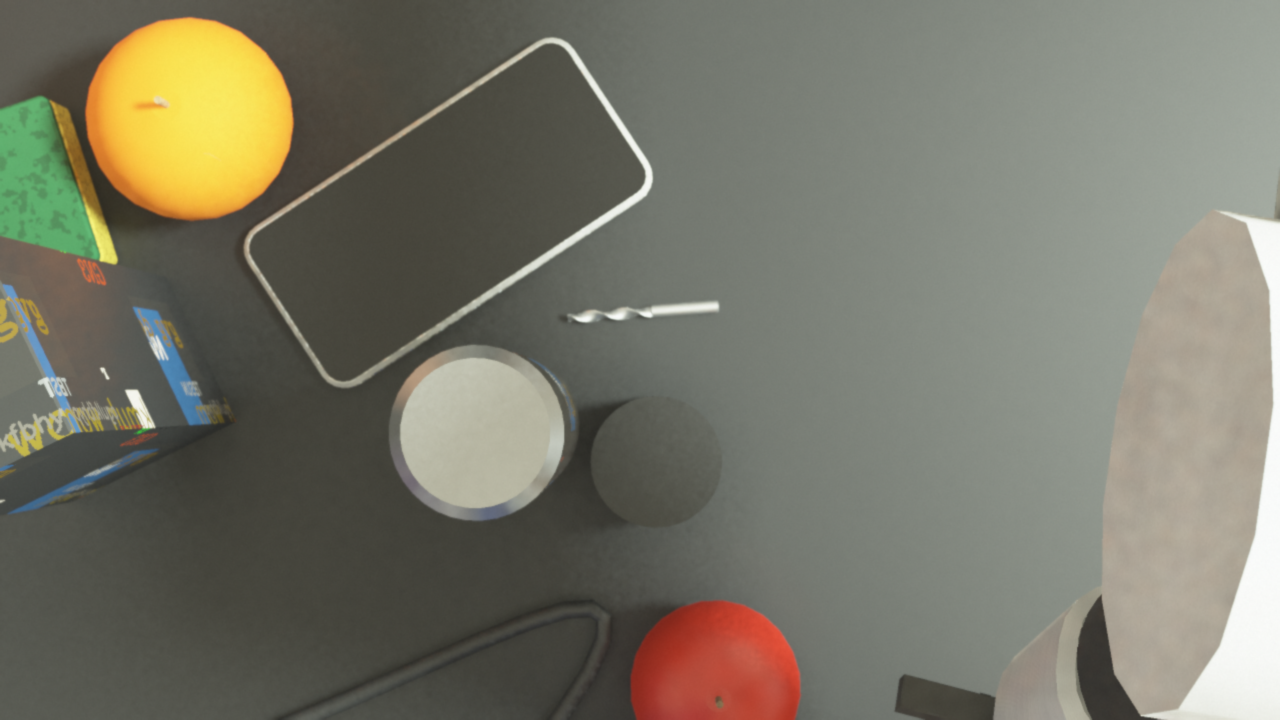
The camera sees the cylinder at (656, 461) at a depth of 619 mm.
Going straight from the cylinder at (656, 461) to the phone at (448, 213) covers 124 mm.
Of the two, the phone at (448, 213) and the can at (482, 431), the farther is the phone.
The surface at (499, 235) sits 655 mm from the camera.
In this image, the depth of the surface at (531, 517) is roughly 661 mm.
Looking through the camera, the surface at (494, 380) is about 528 mm away.
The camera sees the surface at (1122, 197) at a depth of 663 mm.
